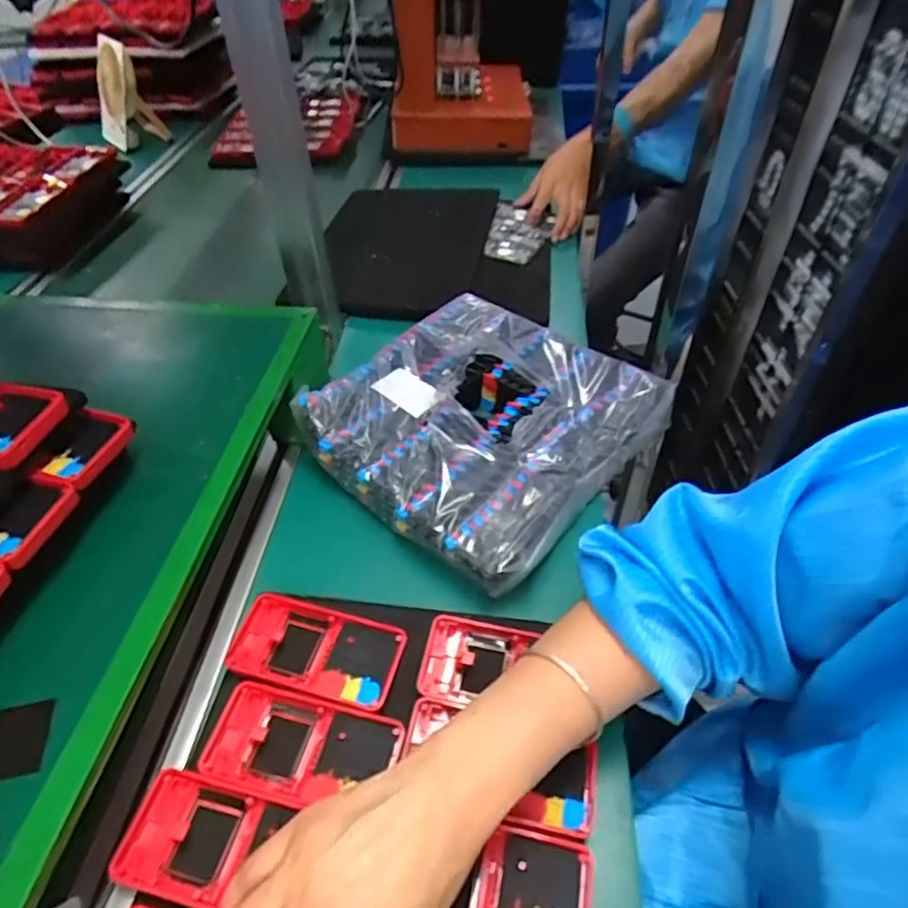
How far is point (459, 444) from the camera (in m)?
0.559
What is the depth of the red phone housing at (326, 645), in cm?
44.3
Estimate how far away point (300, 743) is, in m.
0.389
